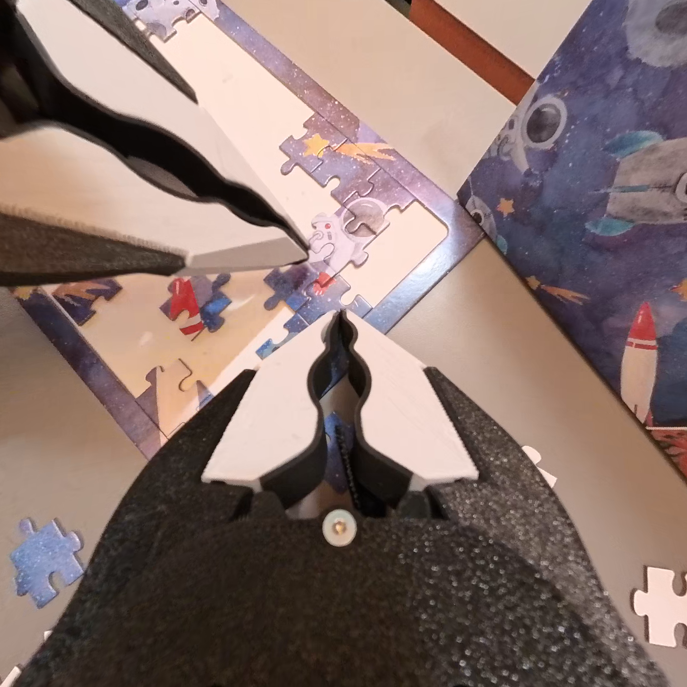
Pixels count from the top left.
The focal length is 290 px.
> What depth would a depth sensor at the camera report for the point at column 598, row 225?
11.4cm
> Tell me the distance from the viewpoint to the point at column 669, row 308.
10.9cm
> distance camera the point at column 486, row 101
17.0cm
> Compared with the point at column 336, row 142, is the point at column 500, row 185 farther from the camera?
No
